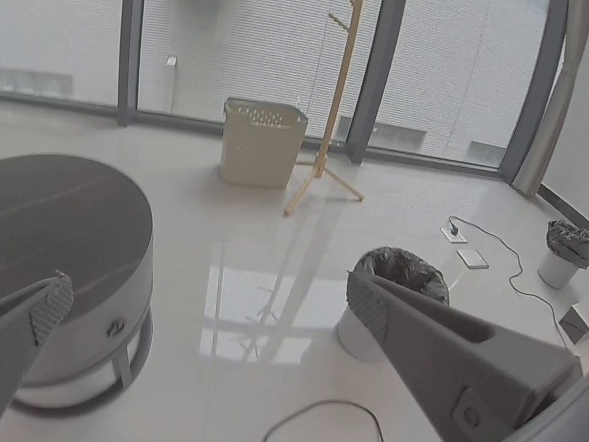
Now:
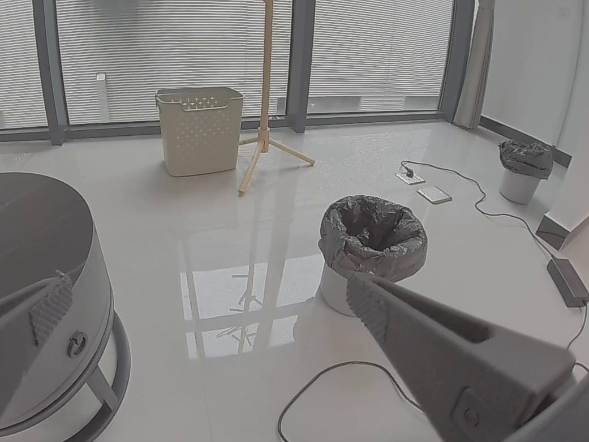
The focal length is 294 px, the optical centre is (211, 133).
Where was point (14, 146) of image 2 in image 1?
[80, 115]
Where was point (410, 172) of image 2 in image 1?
[455, 230]
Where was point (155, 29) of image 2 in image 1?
[235, 30]
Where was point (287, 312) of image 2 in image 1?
[299, 334]
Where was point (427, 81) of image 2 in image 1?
[496, 130]
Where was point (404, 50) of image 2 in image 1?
[479, 95]
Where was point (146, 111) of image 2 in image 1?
[212, 109]
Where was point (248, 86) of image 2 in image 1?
[315, 101]
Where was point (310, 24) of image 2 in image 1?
[389, 52]
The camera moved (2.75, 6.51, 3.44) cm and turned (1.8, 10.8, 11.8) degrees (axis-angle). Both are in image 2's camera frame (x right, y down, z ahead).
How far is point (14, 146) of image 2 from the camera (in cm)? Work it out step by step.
Match in image 1: (80, 115)
Lens distortion: too large to triangulate
Estimated depth: about 158.9 cm
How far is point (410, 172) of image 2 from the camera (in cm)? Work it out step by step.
Match in image 1: (455, 230)
Lens distortion: too large to triangulate
Estimated depth: about 128.0 cm
